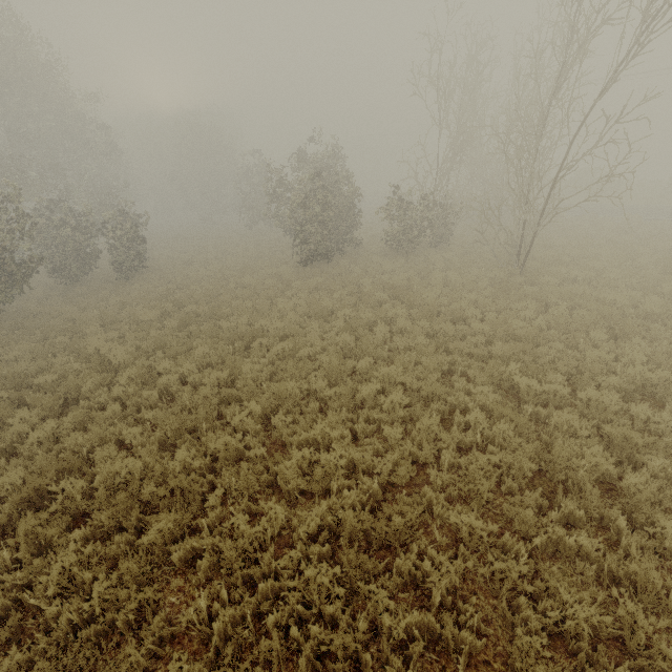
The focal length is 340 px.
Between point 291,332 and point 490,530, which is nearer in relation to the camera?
point 490,530

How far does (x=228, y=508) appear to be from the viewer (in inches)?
220

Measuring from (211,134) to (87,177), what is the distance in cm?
1870

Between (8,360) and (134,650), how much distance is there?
12.3 metres

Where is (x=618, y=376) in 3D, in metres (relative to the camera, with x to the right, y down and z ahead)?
(6.09, 0.87, 7.23)

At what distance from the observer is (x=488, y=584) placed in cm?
409

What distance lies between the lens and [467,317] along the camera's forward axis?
11.2 metres

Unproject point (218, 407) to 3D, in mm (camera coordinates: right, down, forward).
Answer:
(-2709, 1664, 7773)

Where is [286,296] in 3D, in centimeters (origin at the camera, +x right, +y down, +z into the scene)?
(-220, -173, 1479)

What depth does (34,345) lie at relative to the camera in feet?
37.5

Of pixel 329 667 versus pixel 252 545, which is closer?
pixel 329 667

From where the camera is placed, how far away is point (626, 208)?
27.8 metres

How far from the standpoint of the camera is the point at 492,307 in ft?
37.4

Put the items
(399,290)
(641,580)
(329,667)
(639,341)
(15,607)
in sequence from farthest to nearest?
(399,290), (639,341), (15,607), (641,580), (329,667)

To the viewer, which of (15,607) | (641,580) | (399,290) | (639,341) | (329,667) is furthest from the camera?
(399,290)

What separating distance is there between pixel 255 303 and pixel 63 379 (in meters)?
6.97

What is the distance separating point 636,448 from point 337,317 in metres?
8.91

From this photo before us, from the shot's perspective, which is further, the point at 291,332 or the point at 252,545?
the point at 291,332

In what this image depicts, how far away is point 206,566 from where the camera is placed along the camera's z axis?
460cm

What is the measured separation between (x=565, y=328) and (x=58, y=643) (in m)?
12.4

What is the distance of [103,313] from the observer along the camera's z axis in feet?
45.4

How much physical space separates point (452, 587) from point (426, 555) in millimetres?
498

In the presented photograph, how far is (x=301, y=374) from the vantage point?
852 cm
